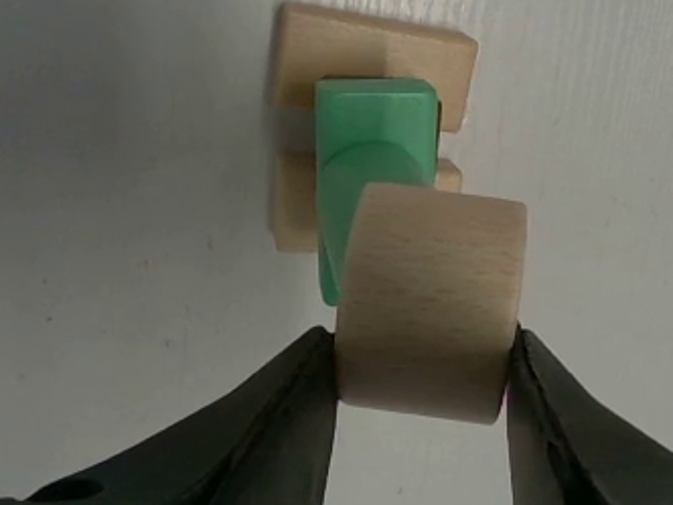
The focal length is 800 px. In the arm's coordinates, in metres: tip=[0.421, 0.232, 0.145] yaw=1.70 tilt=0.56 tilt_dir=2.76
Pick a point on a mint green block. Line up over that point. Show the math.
Mint green block: pixel (376, 122)
Spot straight below the gripper: (421, 343)
Gap right in the picture: about 0.006 m, ignoring height (the point only appears left of the landing spot because of the viewpoint)
Gap up in the picture: about 0.026 m
Picture right, in the arm's axes = (cos(yaw), sin(yaw)) = (cos(1.70), sin(1.70)) = (-0.129, 0.992)
Picture up, in the arm's axes = (-sin(yaw), cos(yaw)) = (-0.992, -0.129)
Move = gap right * picture right + gap up * picture up = 0.006 * (-0.129, 0.992) + 0.026 * (-0.992, -0.129) = (-0.027, 0.003) m
New position = tip + move = (0.421, 0.232) + (-0.027, 0.003) = (0.394, 0.235) m
Length of the move = sqrt((-0.027)^2 + 0.003^2) = 0.027 m
Lined up to begin with (within 0.02 m)? 0.027 >= 0.02, so no
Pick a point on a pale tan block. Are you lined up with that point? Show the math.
Pale tan block: pixel (321, 41)
Spot straight below the gripper: (421, 343)
Gap right in the picture: about 0.000 m
Gap up in the picture: about 0.040 m
Picture right, in the arm's axes = (cos(yaw), sin(yaw)) = (cos(1.70), sin(1.70)) = (-0.129, 0.992)
Picture up, in the arm's axes = (-sin(yaw), cos(yaw)) = (-0.992, -0.129)
Move = gap right * picture right + gap up * picture up = 0.000 * (-0.129, 0.992) + 0.040 * (-0.992, -0.129) = (-0.040, -0.005) m
New position = tip + move = (0.421, 0.232) + (-0.040, -0.005) = (0.381, 0.227) m
Length of the move = sqrt((-0.040)^2 + (-0.005)^2) = 0.040 m
Lined up (within 0.02 m)? 0.040 >= 0.02, so no
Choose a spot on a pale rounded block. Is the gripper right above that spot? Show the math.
Pale rounded block: pixel (434, 258)
Spot straight below the gripper: (421, 343)
Gap right in the picture: about 0.001 m
Gap up in the picture: about 0.021 m
Picture right, in the arm's axes = (cos(yaw), sin(yaw)) = (cos(1.70), sin(1.70)) = (-0.129, 0.992)
Picture up, in the arm's axes = (-sin(yaw), cos(yaw)) = (-0.992, -0.129)
Move = gap right * picture right + gap up * picture up = 0.001 * (-0.129, 0.992) + 0.021 * (-0.992, -0.129) = (-0.021, -0.002) m
New position = tip + move = (0.421, 0.232) + (-0.021, -0.002) = (0.400, 0.230) m
Length of the move = sqrt((-0.021)^2 + (-0.002)^2) = 0.021 m
Lined up (within 0.02 m)? 0.021 >= 0.02, so no
